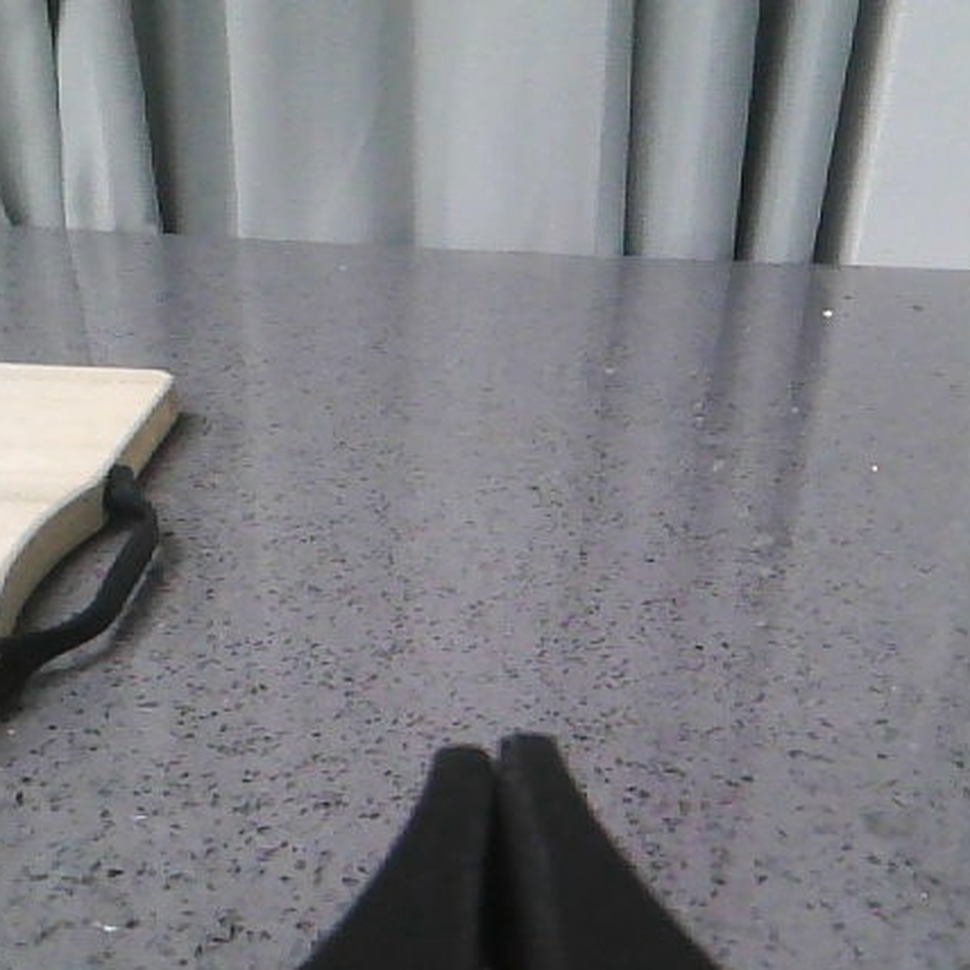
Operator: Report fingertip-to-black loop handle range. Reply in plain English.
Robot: Straight-line range from the fingertips to the black loop handle: 17.7 centimetres.
